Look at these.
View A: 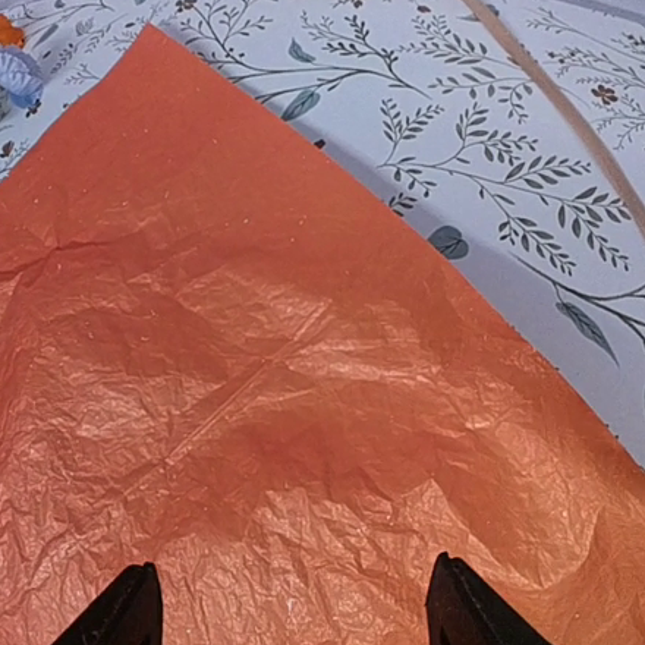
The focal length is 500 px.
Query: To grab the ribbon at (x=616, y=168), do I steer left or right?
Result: Right
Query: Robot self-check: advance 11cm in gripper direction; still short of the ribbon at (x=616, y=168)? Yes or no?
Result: Yes
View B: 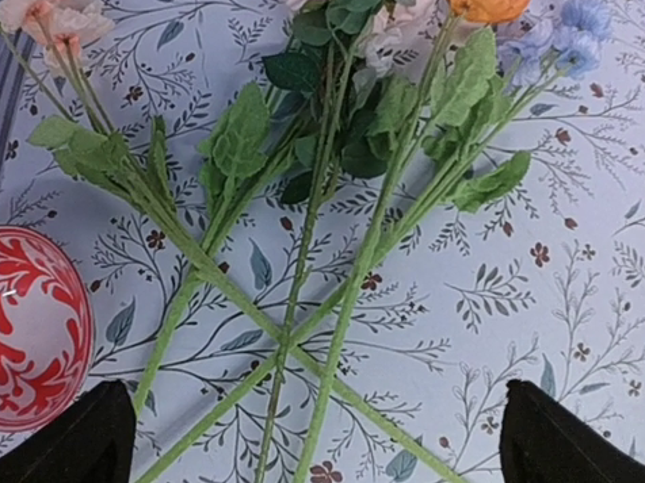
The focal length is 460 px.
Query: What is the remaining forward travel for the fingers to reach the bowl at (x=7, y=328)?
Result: 11cm
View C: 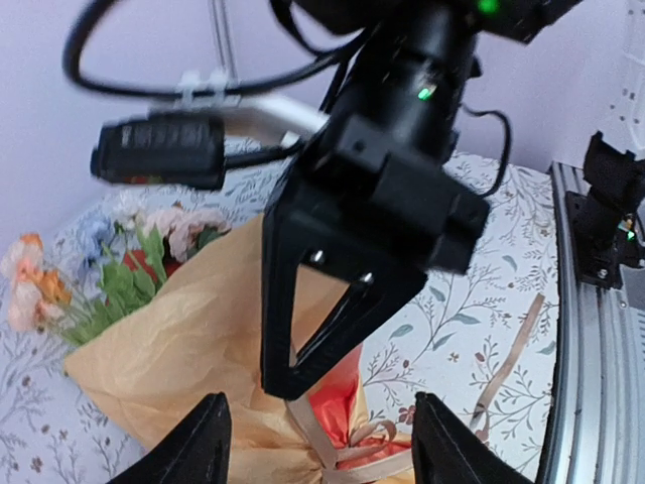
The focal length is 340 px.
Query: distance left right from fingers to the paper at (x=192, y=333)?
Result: Left by 9cm
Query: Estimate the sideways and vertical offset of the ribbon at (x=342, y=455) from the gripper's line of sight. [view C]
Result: Right by 1cm, down by 12cm
